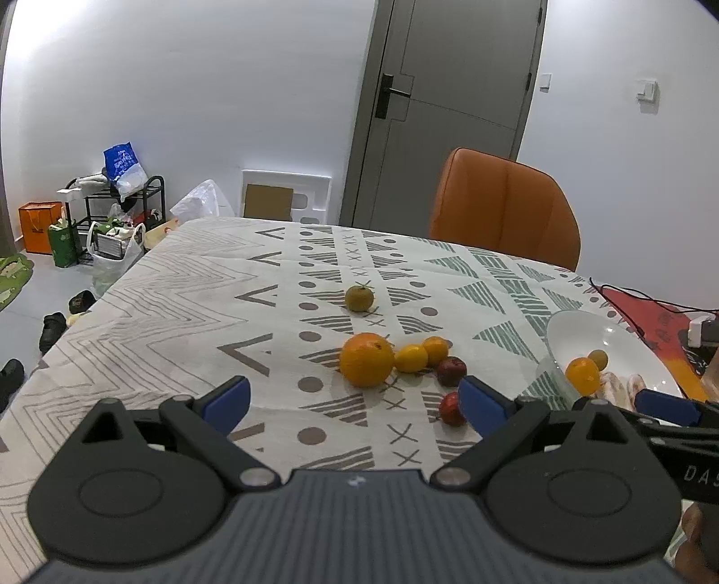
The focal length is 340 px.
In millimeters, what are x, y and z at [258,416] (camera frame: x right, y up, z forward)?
(-64, -78, 206)

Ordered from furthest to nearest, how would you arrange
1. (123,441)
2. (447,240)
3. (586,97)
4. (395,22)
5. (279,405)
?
(395,22) > (586,97) > (447,240) > (279,405) > (123,441)

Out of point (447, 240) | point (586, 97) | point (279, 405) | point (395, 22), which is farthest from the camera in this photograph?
point (395, 22)

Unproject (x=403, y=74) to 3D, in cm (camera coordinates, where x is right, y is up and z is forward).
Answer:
(22.7, 107.7, 132.8)

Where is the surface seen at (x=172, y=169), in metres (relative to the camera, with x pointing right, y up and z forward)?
(-0.970, 0.691, 1.482)

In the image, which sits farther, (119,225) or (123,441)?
(119,225)

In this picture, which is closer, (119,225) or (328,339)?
(328,339)

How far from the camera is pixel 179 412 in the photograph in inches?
3.17

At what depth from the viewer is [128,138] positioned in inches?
53.18

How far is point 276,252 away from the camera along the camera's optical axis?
40.4cm

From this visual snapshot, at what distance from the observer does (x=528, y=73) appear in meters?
1.298

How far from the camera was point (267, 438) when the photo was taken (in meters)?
0.193

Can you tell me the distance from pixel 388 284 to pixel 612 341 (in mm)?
291

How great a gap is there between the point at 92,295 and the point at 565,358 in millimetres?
1780

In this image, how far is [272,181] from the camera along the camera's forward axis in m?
1.550

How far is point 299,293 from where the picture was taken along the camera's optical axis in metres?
0.333

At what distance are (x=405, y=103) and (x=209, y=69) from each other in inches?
38.93

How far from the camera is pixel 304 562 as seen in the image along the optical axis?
0.038 m

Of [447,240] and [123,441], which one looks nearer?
[123,441]

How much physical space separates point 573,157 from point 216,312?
1470 mm

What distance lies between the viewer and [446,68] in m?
1.308

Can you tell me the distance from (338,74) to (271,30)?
0.412 meters

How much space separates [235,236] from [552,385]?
42.0 cm
